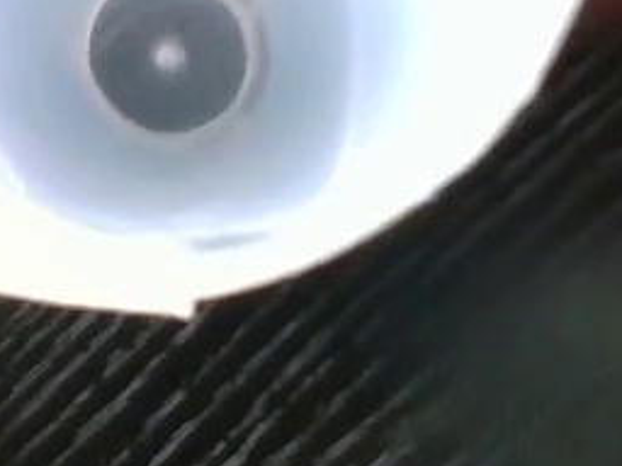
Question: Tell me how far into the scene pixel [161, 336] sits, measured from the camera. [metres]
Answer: About 0.232 m from the camera.

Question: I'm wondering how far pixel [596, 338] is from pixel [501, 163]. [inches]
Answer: Approximately 1.2 in.

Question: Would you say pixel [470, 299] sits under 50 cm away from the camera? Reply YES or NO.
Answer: YES.

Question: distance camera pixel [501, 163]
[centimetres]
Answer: That's 23.5 cm.

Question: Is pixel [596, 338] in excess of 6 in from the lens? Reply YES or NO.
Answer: YES.

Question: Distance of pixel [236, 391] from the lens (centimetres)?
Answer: It's roughly 23.2 cm from the lens.

